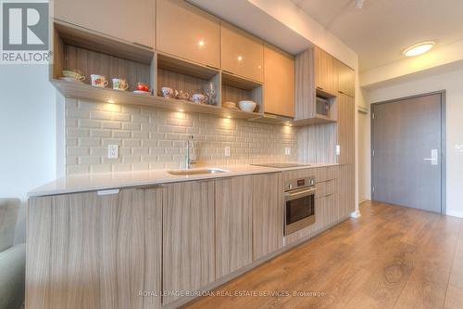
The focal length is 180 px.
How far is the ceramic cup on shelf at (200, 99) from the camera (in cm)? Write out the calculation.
Edges: (191, 97), (207, 99)
Real size ≈ 15.6 cm
Size in pixels = √((207 − 191)² + (99 − 97)²) = 16 px
Distance = focal length × real size / size in pixels = 180 × 15.6 / 16 = 175.5 cm
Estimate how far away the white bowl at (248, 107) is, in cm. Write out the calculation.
Edges: (238, 104), (256, 107)
Real size ≈ 21.0 cm
Size in pixels = √((256 − 238)² + (107 − 104)²) = 18 px
Distance = focal length × real size / size in pixels = 180 × 21.0 / 18 = 210.0 cm
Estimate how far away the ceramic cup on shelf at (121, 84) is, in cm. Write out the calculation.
Edges: (112, 84), (128, 84)
Real size ≈ 12.1 cm
Size in pixels = 128 − 112 = 16 px
Distance = focal length × real size / size in pixels = 180 × 12.1 / 16 = 136.1 cm
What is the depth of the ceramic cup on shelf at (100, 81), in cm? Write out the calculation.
Edges: (90, 80), (108, 82)
Real size ≈ 13.3 cm
Size in pixels = √((108 − 90)² + (82 − 80)²) = 18 px
Distance = focal length × real size / size in pixels = 180 × 13.3 / 18 = 133.0 cm
